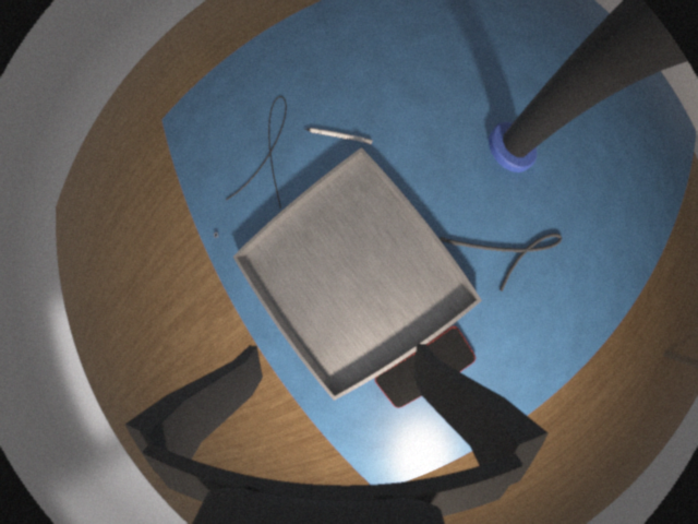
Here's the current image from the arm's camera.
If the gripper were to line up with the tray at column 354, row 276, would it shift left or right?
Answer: right
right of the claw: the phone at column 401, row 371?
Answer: yep
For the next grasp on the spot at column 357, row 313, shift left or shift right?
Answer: right
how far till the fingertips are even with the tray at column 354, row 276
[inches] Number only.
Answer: 9.3
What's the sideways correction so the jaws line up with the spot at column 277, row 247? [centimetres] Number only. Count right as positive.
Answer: -11.1
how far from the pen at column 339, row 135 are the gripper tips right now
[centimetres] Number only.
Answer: 36.0
